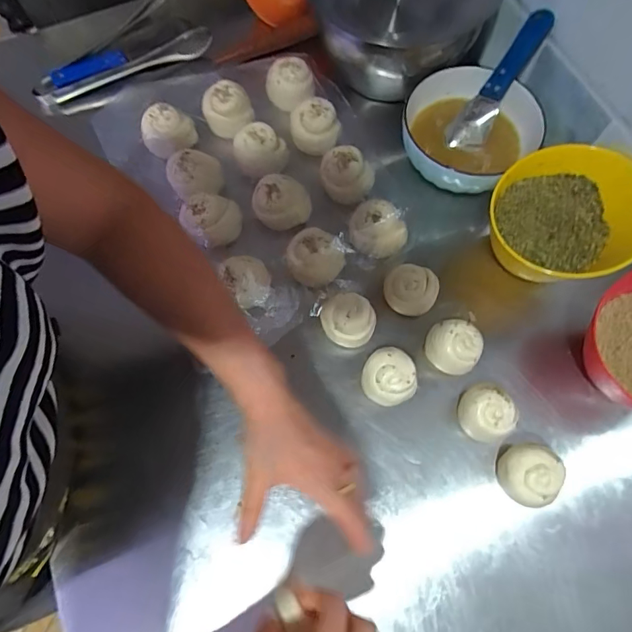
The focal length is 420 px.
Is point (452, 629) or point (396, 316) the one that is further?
point (396, 316)

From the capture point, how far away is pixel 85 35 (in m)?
0.693

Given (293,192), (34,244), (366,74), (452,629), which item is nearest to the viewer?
(34,244)

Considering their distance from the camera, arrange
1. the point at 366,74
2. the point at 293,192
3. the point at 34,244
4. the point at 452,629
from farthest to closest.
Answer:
the point at 366,74, the point at 293,192, the point at 452,629, the point at 34,244

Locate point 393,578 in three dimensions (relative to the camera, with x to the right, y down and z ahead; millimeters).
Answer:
(82, 280, 452)

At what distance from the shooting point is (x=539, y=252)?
1.714ft

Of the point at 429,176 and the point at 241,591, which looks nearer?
the point at 241,591

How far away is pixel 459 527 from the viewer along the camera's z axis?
1.518ft

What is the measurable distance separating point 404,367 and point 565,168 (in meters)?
0.313

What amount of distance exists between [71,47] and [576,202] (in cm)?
79.9

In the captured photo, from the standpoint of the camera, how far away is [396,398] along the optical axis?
0.476m

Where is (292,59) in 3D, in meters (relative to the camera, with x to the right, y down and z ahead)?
(-0.033, -0.360, 0.597)

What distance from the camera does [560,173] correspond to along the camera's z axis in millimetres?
515

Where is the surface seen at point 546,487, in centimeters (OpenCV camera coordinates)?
(23.2, 17.3, 42.7)

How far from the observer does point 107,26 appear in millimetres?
689

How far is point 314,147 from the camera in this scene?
0.606 metres

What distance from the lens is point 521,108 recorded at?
0.590 metres

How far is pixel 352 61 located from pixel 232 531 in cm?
61.2

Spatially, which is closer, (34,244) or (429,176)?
(34,244)

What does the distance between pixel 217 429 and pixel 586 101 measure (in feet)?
2.018

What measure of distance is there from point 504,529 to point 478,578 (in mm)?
57

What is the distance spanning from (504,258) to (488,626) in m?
0.408

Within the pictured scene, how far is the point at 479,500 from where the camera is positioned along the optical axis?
0.469 m
